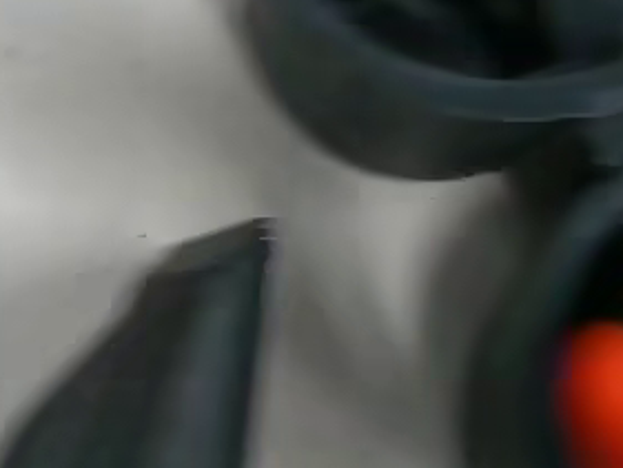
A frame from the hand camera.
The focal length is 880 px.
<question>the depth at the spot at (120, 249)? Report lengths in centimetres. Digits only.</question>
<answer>10.7</answer>
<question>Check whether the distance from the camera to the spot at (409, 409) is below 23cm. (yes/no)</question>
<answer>yes</answer>
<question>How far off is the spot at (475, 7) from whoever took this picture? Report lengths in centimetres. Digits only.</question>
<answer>11.4</answer>
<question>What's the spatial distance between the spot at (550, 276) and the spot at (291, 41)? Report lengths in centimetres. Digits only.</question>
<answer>4.2</answer>
